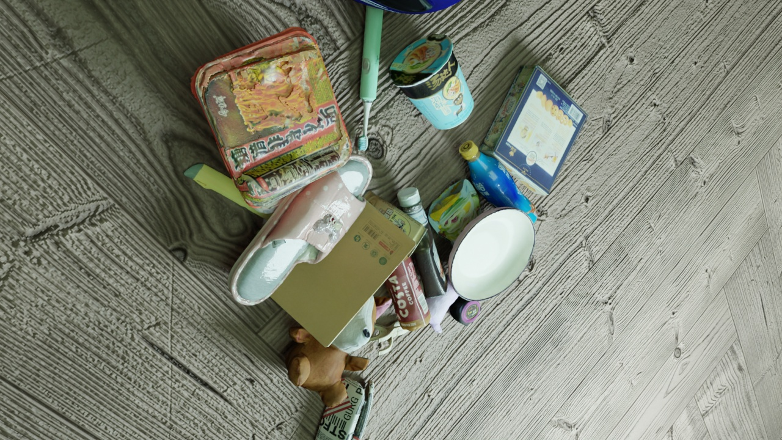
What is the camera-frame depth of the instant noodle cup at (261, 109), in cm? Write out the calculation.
Edge pixels: (244, 46), (307, 184)
Actual span across the view ≈ 19.1 cm
Span in pixels = sqrt((307 - 244)^2 + (184 - 46)^2) = 152 px
Focal length ≈ 560 px
Distance from the camera = focal length * actual span / span in pixels = 560 * 19.1 / 152 = 70.4 cm
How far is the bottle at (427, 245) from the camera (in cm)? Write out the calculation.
Edge pixels: (406, 187), (437, 296)
Actual span across the view ≈ 19.5 cm
Span in pixels = sqrt((437 - 406)^2 + (296 - 187)^2) = 113 px
Distance from the camera = focal length * actual span / span in pixels = 560 * 19.5 / 113 = 96.6 cm
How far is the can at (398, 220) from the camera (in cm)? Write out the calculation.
Edge pixels: (368, 191), (422, 237)
Actual span across the view ≈ 11.3 cm
Span in pixels = sqrt((422 - 368)^2 + (237 - 191)^2) = 71 px
Distance from the camera = focal length * actual span / span in pixels = 560 * 11.3 / 71 = 89.1 cm
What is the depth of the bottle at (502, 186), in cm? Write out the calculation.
Edge pixels: (474, 143), (532, 222)
Actual span across the view ≈ 18.1 cm
Span in pixels = sqrt((532 - 474)^2 + (222 - 143)^2) = 98 px
Distance from the camera = focal length * actual span / span in pixels = 560 * 18.1 / 98 = 103.4 cm
